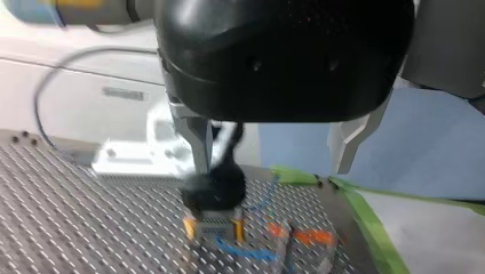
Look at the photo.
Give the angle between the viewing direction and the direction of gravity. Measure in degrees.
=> 71 deg
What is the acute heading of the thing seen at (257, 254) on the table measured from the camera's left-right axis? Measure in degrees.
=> 3 deg
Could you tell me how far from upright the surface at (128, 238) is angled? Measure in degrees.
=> 90 deg
